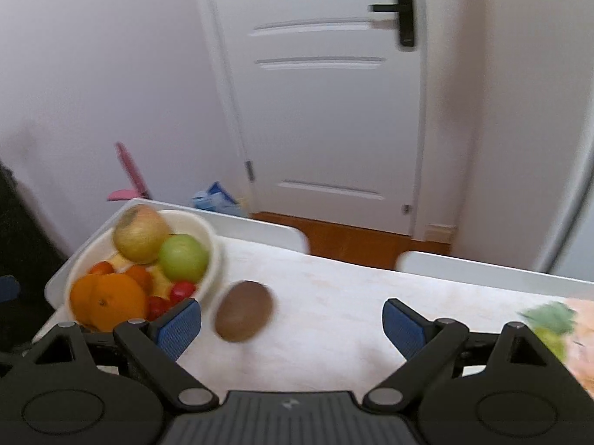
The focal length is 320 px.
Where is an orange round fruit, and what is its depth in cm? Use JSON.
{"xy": [117, 299], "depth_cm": 26.0}
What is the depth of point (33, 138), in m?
0.615
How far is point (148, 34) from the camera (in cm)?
87.2
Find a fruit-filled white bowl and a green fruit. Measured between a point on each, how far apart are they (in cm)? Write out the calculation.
Fruit-filled white bowl: at (182, 223), depth ≈ 40.5 cm
Green fruit: at (182, 256), depth ≈ 32.3 cm
Gap in the image plane ≈ 4.5 cm
Depth gap = 40.5 − 32.3 = 8.2 cm
Total distance = √(gap in the image plane² + depth gap²) = √(4.5² + 8.2²) = 9.4 cm
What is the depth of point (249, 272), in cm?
36.0
